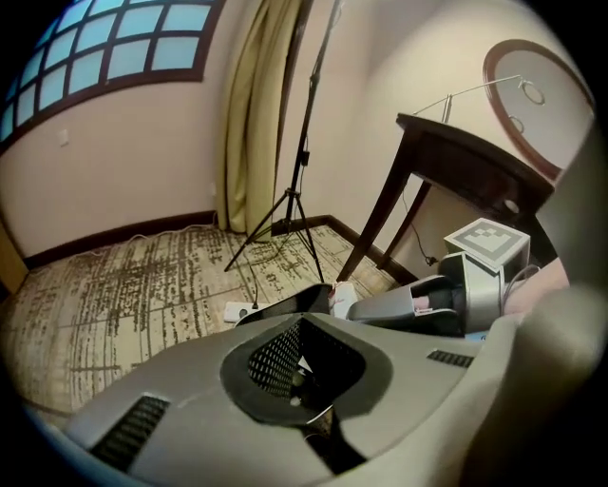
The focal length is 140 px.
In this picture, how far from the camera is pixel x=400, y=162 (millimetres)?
288 millimetres
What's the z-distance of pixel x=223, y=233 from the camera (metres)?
0.884 metres
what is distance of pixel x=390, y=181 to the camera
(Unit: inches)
12.7 inches
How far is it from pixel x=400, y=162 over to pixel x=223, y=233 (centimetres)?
97.6 centimetres
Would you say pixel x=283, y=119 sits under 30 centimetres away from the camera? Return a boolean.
false
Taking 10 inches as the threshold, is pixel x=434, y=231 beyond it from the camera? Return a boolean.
true
